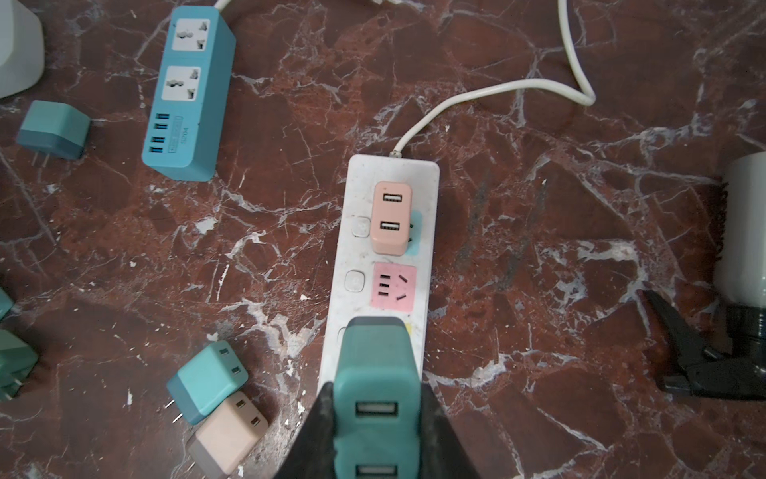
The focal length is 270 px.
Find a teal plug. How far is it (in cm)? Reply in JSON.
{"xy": [376, 390], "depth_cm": 7.9}
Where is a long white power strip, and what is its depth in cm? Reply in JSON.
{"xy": [355, 282], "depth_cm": 21.6}
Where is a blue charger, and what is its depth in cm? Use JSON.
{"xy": [214, 375], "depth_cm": 21.6}
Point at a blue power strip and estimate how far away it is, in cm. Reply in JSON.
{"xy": [184, 128], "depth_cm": 24.7}
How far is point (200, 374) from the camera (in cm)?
21.6
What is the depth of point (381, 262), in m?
0.219
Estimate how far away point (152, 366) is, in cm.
24.6
